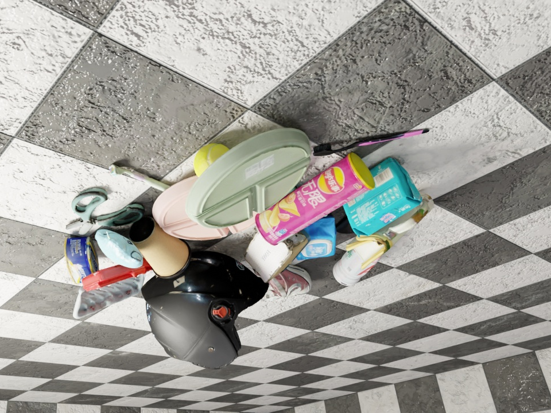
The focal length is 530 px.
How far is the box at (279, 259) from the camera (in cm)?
109.2
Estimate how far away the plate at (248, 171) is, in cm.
84.5
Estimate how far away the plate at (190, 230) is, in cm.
97.9
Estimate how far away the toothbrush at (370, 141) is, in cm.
85.6
